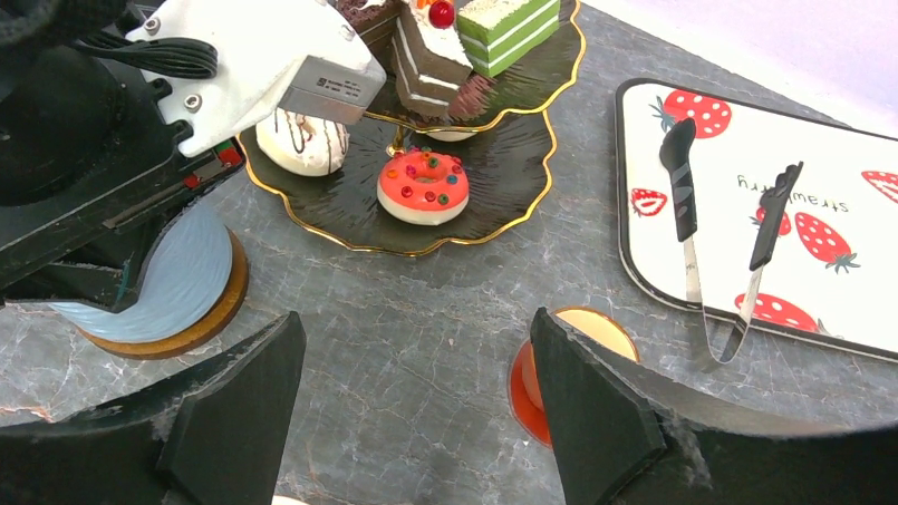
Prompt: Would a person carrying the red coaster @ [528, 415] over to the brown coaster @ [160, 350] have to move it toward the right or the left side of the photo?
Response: Left

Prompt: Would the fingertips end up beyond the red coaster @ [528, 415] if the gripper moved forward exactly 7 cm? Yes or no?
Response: Yes

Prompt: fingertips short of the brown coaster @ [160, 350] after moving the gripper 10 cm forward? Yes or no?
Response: No

